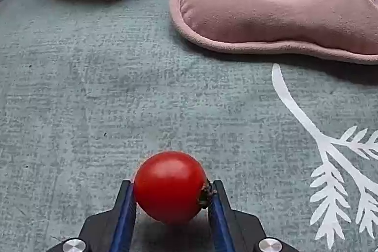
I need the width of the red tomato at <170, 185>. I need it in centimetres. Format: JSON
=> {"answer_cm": 2.9}
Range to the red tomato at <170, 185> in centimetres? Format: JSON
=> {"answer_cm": 11.0}
